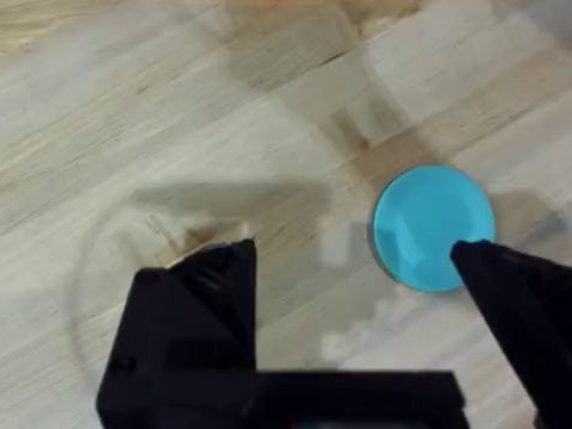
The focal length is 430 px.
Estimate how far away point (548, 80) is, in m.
0.422
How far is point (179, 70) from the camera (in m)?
0.391
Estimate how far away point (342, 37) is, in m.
0.405
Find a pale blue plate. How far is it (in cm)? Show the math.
Pixel: (433, 212)
Edges: (394, 276), (467, 177)
Size in the image = √((467 - 394)² + (276 - 177)²) = 123 px
Real size ≈ 11.5 cm
Depth = focal length · real size / size in the image = 430 · 11.5 / 123 = 40.2 cm
